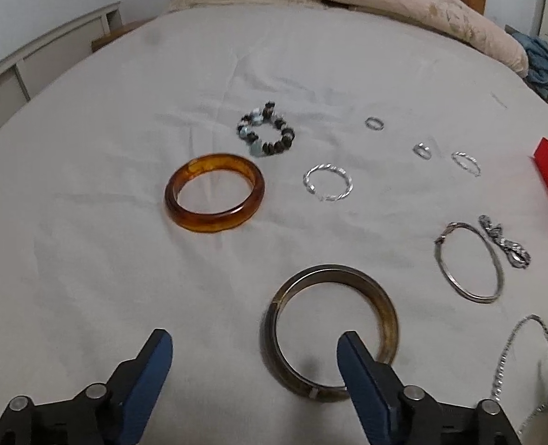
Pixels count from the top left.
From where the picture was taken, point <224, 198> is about 20.8 cm away.
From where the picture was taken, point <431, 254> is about 18.1 cm away.
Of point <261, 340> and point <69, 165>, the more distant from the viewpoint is point <69, 165>.
